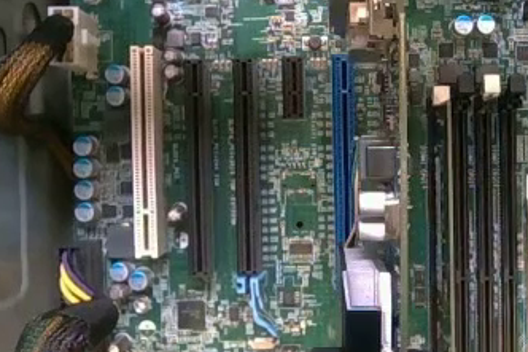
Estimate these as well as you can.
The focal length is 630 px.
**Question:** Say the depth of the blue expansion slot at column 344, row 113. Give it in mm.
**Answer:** about 260 millimeters

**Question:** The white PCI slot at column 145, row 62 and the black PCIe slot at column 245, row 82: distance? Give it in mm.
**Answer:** about 40 millimeters

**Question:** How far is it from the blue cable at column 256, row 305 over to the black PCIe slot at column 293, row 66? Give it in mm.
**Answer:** about 101 millimeters

